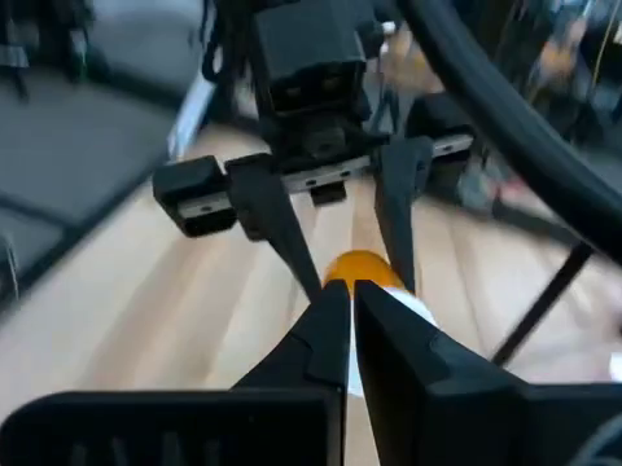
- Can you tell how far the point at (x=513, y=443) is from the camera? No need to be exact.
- 4 centimetres
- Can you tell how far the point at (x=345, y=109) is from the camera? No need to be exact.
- 22 centimetres
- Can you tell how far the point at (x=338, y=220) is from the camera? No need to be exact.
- 50 centimetres
